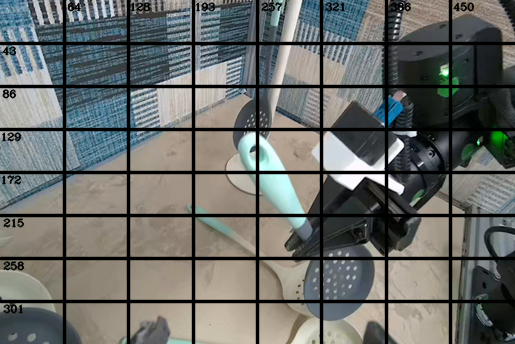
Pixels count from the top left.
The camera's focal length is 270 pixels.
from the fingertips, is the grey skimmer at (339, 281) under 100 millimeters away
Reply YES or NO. NO
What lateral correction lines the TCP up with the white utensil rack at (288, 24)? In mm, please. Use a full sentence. I need to move sideways to line up with the white utensil rack at (288, 24), and the move is 41 millimeters to the right.
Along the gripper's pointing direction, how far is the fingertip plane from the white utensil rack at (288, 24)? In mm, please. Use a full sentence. The gripper's remaining advance to be level with the white utensil rack at (288, 24) is 424 millimeters.
